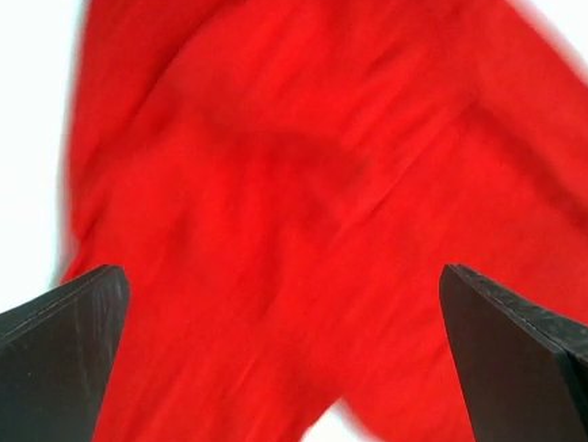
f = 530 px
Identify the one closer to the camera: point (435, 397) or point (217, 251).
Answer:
point (217, 251)
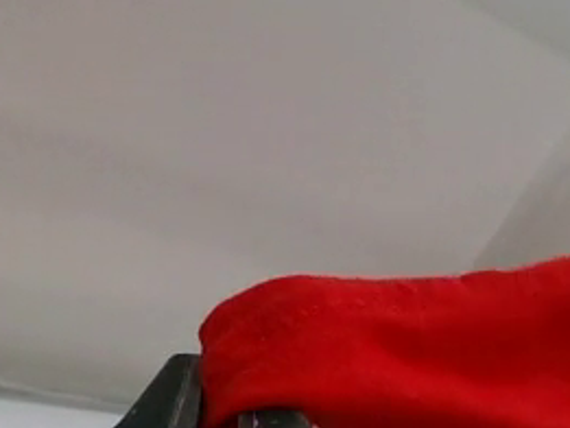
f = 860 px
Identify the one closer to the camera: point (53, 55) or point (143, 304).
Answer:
point (53, 55)
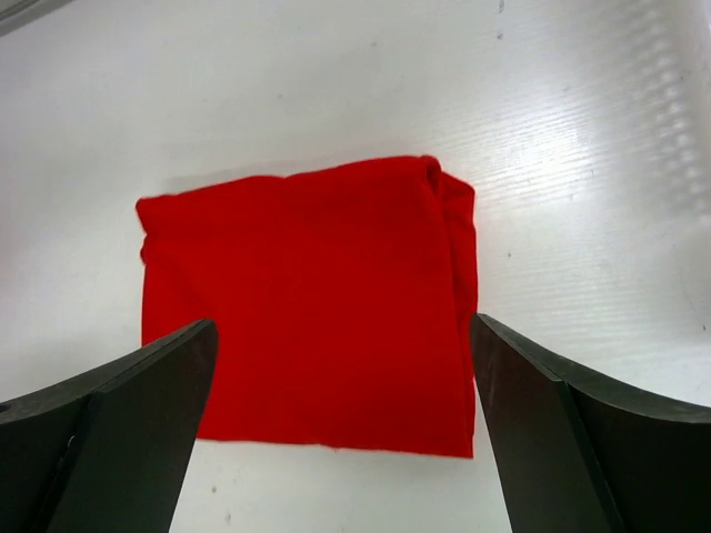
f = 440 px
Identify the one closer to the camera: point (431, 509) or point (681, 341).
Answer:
point (681, 341)
